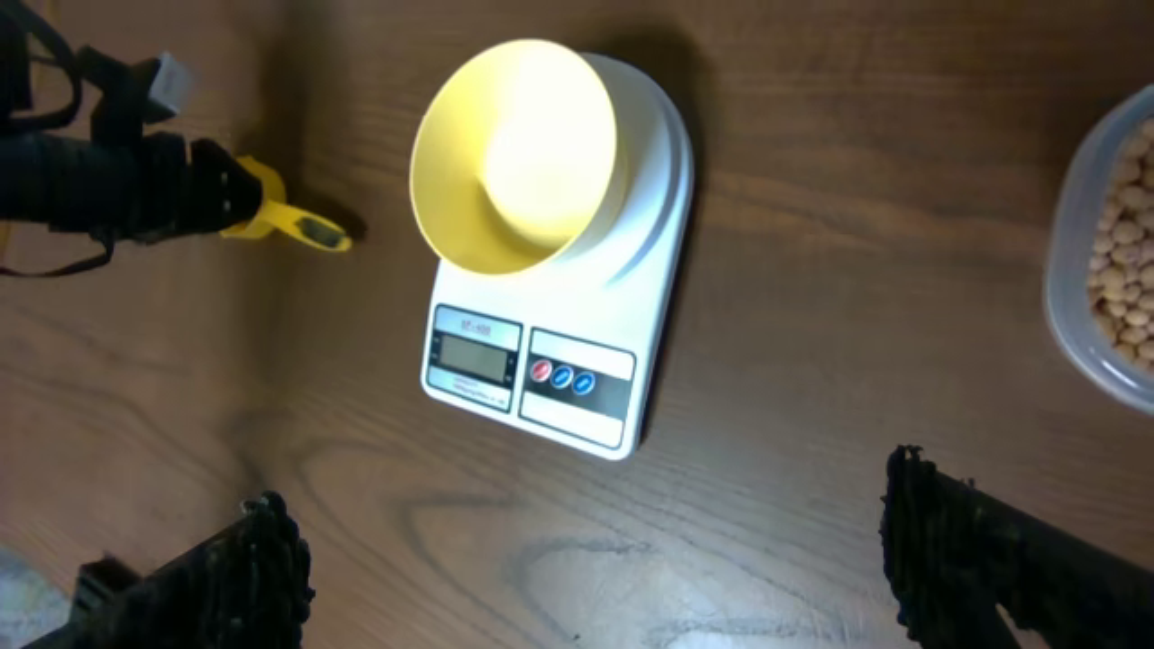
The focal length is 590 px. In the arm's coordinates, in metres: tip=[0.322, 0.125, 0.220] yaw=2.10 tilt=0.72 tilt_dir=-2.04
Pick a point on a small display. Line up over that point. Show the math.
Small display: pixel (466, 354)
Going straight down, the gripper lands at: (769, 454)
Gap right in the picture: about -0.176 m
Gap up in the picture: about 0.057 m
Picture right, in the arm's axes = (cos(yaw), sin(yaw)) = (cos(2.10), sin(2.10)) = (-0.505, 0.863)
Picture up, in the arm's axes = (-sin(yaw), cos(yaw)) = (-0.863, -0.505)
Move = gap right * picture right + gap up * picture up = -0.176 * (-0.505, 0.863) + 0.057 * (-0.863, -0.505) = (0.040, -0.181) m
New position = tip + move = (0.322, 0.125) + (0.040, -0.181) = (0.362, -0.056) m
Length of the move = sqrt(0.040^2 + (-0.181)^2) = 0.185 m
Already lined up (within 0.02 m)? 0.185 >= 0.02, so no
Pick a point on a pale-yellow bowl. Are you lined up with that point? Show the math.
Pale-yellow bowl: pixel (514, 170)
Going straight down, the gripper lands at: (769, 454)
Gap right in the picture: about -0.125 m
Gap up in the picture: about 0.157 m
Picture right, in the arm's axes = (cos(yaw), sin(yaw)) = (cos(2.10), sin(2.10)) = (-0.505, 0.863)
Picture up, in the arm's axes = (-sin(yaw), cos(yaw)) = (-0.863, -0.505)
Move = gap right * picture right + gap up * picture up = -0.125 * (-0.505, 0.863) + 0.157 * (-0.863, -0.505) = (-0.072, -0.187) m
New position = tip + move = (0.322, 0.125) + (-0.072, -0.187) = (0.250, -0.062) m
Length of the move = sqrt((-0.072)^2 + (-0.187)^2) = 0.200 m
Lined up (within 0.02 m)? 0.200 >= 0.02, so no
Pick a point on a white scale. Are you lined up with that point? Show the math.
White scale: pixel (543, 339)
Going straight down, the gripper lands at: (769, 454)
Gap right in the picture: about -0.120 m
Gap up in the picture: about 0.063 m
Picture right, in the arm's axes = (cos(yaw), sin(yaw)) = (cos(2.10), sin(2.10)) = (-0.505, 0.863)
Picture up, in the arm's axes = (-sin(yaw), cos(yaw)) = (-0.863, -0.505)
Move = gap right * picture right + gap up * picture up = -0.120 * (-0.505, 0.863) + 0.063 * (-0.863, -0.505) = (0.006, -0.135) m
New position = tip + move = (0.322, 0.125) + (0.006, -0.135) = (0.328, -0.010) m
Length of the move = sqrt(0.006^2 + (-0.135)^2) = 0.135 m
Lined up (within 0.02 m)? 0.135 >= 0.02, so no
